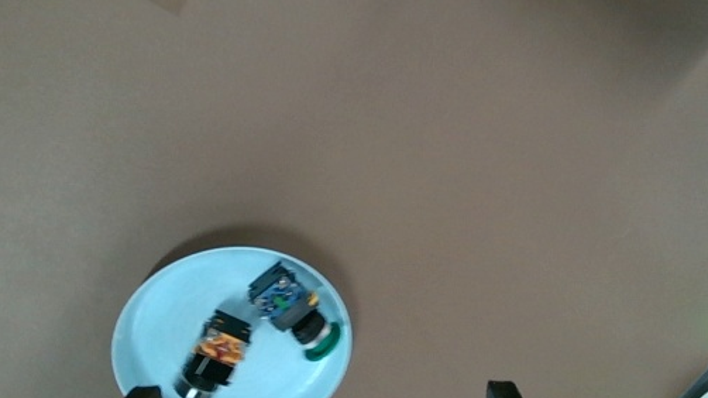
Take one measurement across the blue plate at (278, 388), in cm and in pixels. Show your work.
Physical size ≈ 18.7 cm
Edge pixels: (112, 346), (350, 346)
Apparent size = 350 - 112 = 238 px
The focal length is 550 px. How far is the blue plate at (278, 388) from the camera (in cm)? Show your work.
Depth = focal length * physical size / apparent size = 550 * 18.7 / 238 = 43.2 cm
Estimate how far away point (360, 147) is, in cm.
42.2
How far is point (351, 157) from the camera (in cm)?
42.3
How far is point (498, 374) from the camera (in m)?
0.52
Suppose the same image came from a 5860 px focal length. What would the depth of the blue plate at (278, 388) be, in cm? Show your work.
Depth = focal length * physical size / apparent size = 5860 * 18.7 / 238 = 460.4 cm
